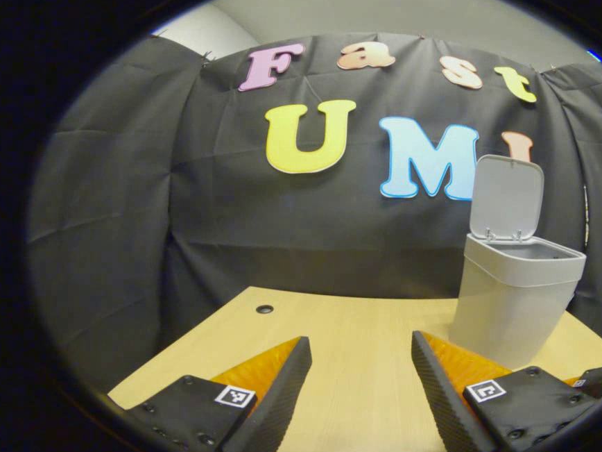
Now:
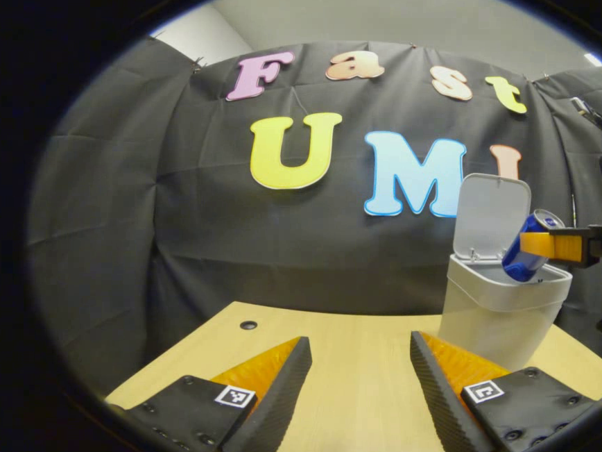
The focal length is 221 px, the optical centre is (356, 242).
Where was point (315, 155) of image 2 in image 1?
[330, 140]
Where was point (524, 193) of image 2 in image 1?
[537, 175]
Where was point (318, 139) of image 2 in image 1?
[333, 125]
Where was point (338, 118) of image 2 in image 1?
[352, 105]
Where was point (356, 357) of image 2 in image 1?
[372, 339]
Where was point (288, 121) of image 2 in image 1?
[303, 108]
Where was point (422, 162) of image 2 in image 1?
[436, 147]
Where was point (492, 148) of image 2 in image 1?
[504, 135]
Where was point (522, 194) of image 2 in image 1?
[535, 176]
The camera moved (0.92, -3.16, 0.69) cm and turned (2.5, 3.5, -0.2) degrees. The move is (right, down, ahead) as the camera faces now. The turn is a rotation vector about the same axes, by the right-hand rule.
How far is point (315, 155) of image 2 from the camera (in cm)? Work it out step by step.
Match in image 1: (330, 140)
Lens distortion: too large to triangulate
Depth ≈ 66.1 cm
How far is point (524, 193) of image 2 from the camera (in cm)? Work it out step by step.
Match in image 1: (537, 175)
Lens distortion: too large to triangulate
Depth ≈ 42.5 cm
